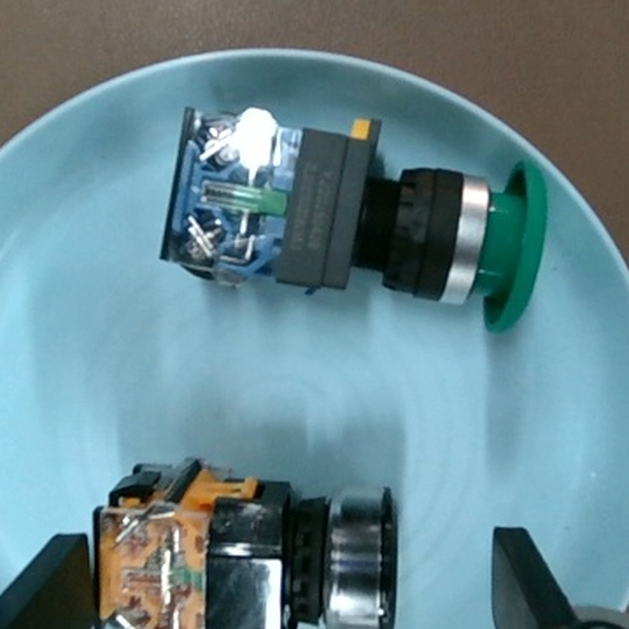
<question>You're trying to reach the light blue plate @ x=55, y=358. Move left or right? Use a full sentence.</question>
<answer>Horizontally, the light blue plate is offset from the gripper to the left.</answer>
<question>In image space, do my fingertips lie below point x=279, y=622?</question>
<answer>No.</answer>
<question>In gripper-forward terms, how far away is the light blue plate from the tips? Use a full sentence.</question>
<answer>The remaining forward travel before the fingers are even with the light blue plate is 1.1 cm.</answer>
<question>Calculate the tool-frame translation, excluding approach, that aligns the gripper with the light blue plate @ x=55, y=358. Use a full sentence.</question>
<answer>To line the gripper up with the light blue plate @ x=55, y=358 in its own frame, it should move 6.2 cm to the left and 4.4 cm up.</answer>
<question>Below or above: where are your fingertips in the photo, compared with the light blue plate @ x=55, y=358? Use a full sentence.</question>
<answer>In the photo, the fingertips are below the light blue plate @ x=55, y=358.</answer>
